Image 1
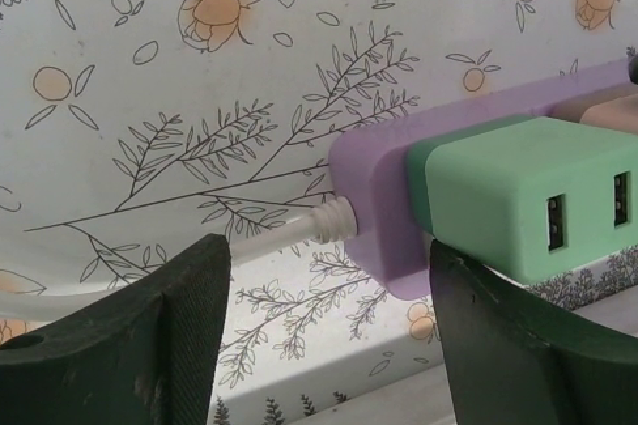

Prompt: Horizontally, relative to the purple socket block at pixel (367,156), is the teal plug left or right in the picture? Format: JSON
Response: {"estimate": "right"}

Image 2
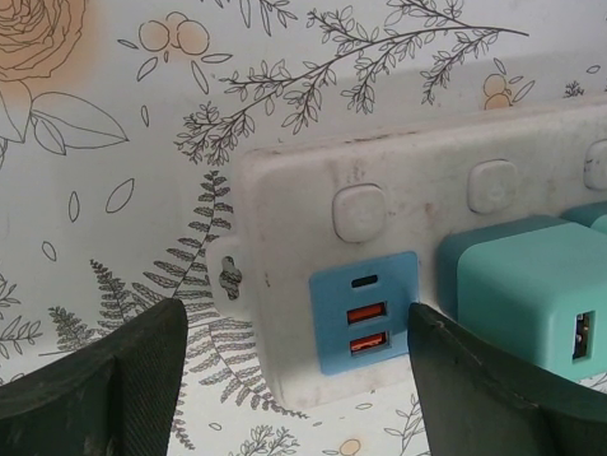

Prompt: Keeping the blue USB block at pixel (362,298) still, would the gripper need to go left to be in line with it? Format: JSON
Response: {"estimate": false}

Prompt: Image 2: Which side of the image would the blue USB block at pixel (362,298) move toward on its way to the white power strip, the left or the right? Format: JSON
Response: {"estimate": "right"}

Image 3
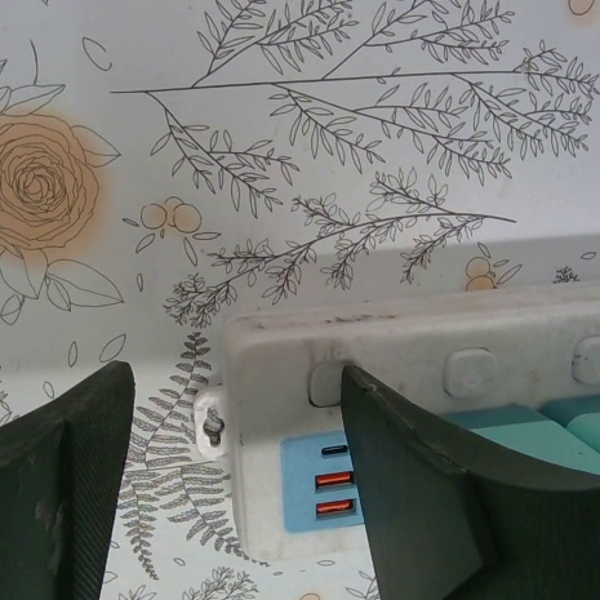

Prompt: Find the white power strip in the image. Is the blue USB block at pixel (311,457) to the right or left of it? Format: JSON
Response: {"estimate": "left"}

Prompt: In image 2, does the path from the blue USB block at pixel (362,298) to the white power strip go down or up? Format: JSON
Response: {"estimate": "up"}

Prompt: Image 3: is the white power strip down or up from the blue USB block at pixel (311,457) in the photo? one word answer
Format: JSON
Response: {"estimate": "up"}

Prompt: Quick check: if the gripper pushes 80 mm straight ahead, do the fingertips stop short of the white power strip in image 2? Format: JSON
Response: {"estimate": false}

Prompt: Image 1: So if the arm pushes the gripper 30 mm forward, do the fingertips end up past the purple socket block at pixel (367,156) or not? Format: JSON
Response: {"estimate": true}

